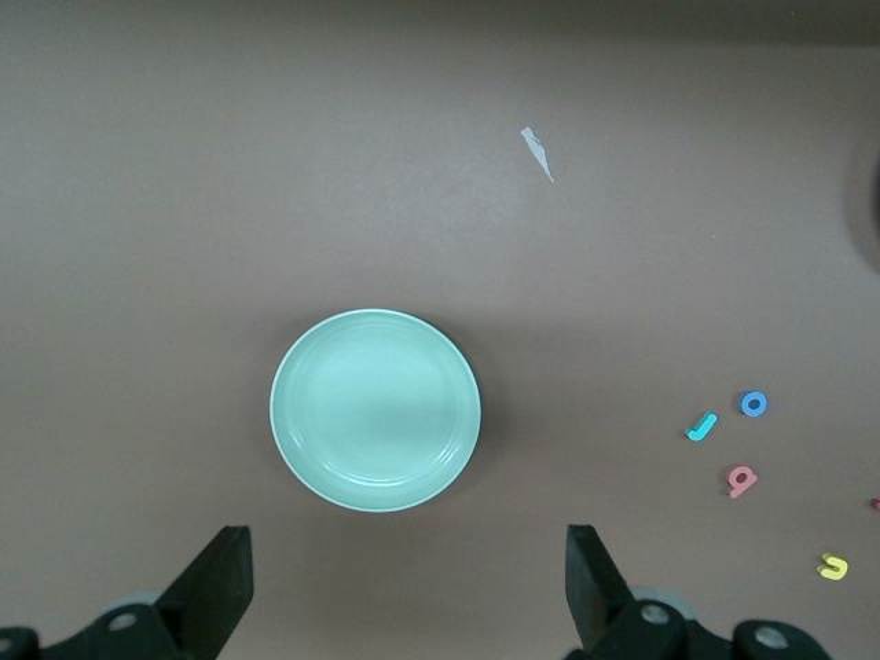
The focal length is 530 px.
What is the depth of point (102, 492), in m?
0.542
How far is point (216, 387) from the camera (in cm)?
52.3
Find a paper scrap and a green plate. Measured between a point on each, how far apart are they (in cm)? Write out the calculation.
Paper scrap: pixel (527, 131), depth: about 48.3 cm
Green plate: pixel (374, 404), depth: about 51.9 cm
Offset in the image plane: about 29.1 cm
Depth offset = 51.9 - 48.3 = 3.6 cm
Total distance = sqrt(offset in the image plane^2 + depth offset^2) = sqrt(29.1^2 + 3.6^2) = 29.3 cm
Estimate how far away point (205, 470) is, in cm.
53.7
